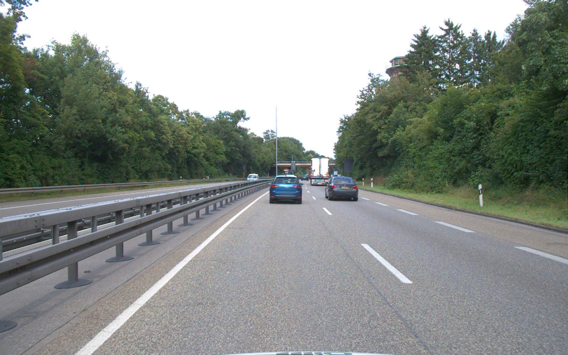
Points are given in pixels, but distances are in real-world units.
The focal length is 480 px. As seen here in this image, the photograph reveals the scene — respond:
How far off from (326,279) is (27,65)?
122 ft

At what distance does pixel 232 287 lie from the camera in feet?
21.3

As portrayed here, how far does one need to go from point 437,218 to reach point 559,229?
4.23 meters

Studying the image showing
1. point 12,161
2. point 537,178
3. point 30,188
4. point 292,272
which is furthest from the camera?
point 12,161

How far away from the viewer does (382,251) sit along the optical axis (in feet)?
32.1

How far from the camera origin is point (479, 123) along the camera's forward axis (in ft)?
99.0

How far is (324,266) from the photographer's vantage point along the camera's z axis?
320 inches

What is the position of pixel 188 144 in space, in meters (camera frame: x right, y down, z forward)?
(-16.14, -4.58, 76.90)

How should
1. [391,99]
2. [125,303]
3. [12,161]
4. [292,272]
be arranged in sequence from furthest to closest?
[391,99], [12,161], [292,272], [125,303]

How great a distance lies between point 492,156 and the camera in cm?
2721

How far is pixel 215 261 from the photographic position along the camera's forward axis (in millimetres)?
8359

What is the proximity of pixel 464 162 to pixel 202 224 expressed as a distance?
22.5 metres

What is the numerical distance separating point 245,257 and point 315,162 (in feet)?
195

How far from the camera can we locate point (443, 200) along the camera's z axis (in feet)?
86.4

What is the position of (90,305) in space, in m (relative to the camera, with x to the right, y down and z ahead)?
(-2.35, 1.48, 5.67)

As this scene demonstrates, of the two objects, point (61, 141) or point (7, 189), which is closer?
point (7, 189)

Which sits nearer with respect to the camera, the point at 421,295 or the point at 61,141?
the point at 421,295

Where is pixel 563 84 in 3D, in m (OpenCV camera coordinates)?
(10.06, -3.13, 17.49)

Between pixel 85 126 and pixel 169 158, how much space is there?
114 feet

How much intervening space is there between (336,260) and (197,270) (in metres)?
2.57

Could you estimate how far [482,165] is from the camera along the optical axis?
3081 cm

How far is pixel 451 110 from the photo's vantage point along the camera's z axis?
3595 centimetres

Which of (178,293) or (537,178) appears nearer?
(178,293)
